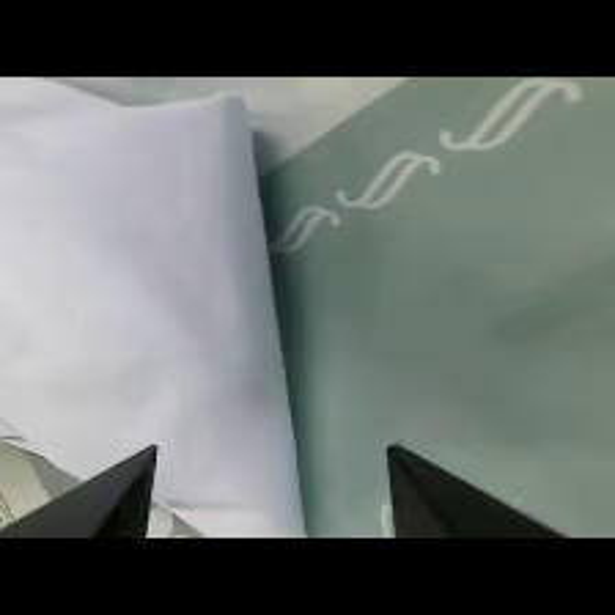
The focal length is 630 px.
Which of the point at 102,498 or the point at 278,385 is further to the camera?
the point at 278,385

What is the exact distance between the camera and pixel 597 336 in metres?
0.144

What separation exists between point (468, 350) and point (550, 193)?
46 mm

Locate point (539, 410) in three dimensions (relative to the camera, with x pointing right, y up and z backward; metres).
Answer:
(0.069, -0.018, -0.160)

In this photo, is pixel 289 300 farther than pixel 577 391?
Yes

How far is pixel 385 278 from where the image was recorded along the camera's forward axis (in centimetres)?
17.9

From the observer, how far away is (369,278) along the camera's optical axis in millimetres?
183

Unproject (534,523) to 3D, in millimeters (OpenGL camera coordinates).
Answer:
(59, -40, -139)

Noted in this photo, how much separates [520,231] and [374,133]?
1.81 inches

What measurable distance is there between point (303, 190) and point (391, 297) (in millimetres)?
42

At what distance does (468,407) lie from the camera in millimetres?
175

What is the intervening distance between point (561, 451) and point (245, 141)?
0.413 feet

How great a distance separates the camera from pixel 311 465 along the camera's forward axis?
22.8cm

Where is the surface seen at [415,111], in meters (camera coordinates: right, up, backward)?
(0.037, 0.057, -0.156)

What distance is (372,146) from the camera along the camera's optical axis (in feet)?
0.549

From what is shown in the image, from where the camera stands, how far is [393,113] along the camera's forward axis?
16.0 centimetres

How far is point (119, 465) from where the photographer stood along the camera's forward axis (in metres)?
0.175

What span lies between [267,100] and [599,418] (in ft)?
0.412

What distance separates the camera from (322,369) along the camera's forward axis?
8.18 inches

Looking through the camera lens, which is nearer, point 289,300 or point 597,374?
point 597,374
